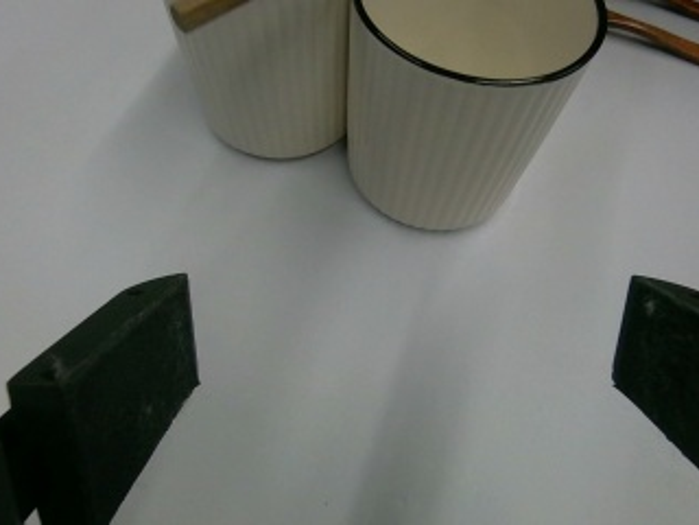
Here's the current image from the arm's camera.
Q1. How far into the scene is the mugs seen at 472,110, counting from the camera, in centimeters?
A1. 15.3

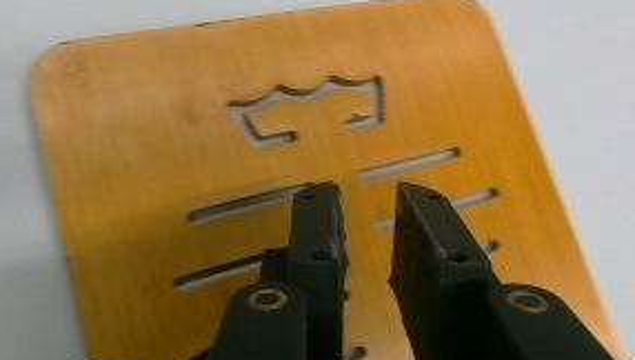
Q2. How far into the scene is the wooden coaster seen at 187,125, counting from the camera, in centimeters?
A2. 12.8

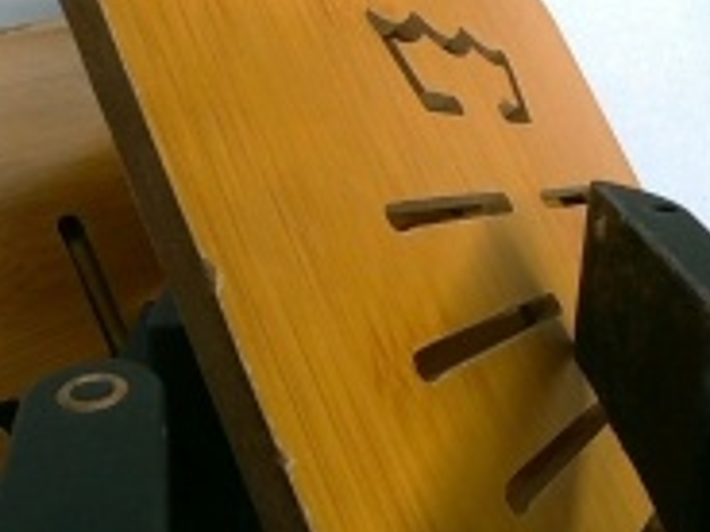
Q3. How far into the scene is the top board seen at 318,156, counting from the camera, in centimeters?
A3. 7.6

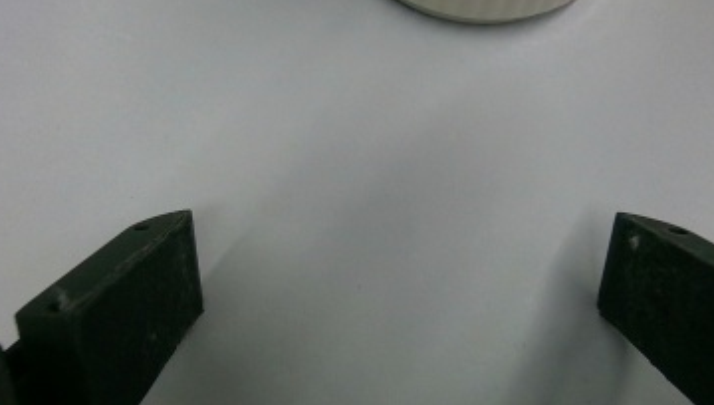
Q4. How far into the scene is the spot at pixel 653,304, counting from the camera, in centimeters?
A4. 7.4

